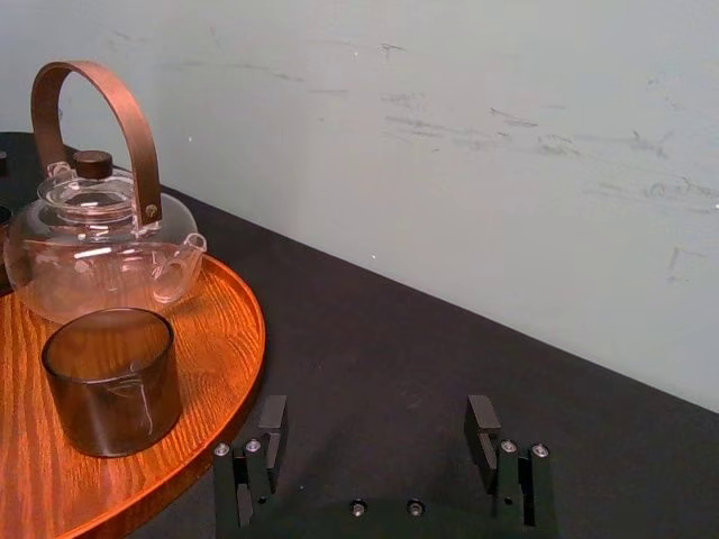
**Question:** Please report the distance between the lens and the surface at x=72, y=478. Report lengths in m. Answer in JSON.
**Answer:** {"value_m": 0.234}

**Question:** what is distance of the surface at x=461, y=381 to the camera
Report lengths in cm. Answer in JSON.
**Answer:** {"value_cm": 34.4}

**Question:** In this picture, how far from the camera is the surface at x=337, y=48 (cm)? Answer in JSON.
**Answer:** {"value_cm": 42.2}

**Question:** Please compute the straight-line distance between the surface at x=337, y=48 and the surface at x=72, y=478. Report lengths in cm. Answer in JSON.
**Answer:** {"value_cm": 39.9}

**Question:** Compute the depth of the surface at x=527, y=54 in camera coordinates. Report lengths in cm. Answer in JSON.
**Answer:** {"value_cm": 33.9}

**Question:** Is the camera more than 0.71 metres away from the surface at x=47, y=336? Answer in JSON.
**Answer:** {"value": false}

